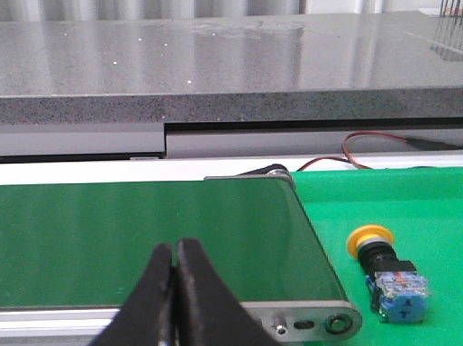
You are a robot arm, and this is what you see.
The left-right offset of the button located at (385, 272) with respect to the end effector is 6.1 in to the right.
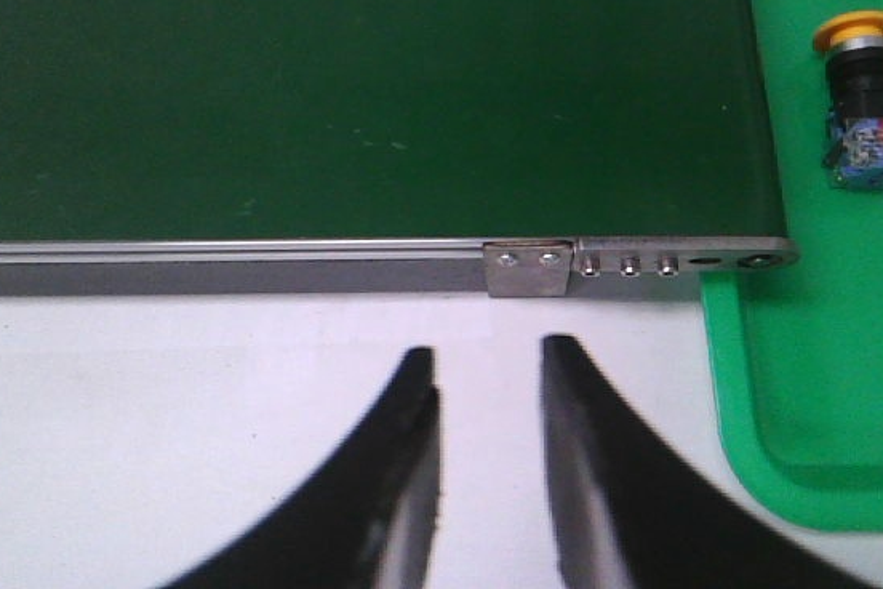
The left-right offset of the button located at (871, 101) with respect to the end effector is 6.4 in to the right.
